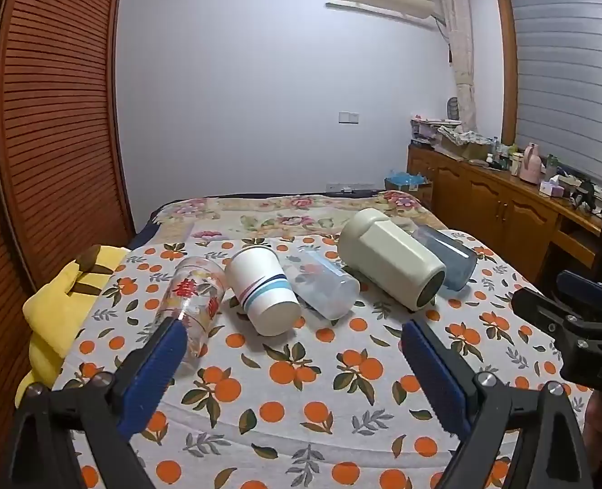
camera-to-point at (x=349, y=367) distance: 0.8 feet
camera-to-point at (x=203, y=212) distance: 4.1 feet
camera-to-point at (x=499, y=209) distance: 4.4 feet
camera-to-point at (x=374, y=189) distance: 8.0 feet
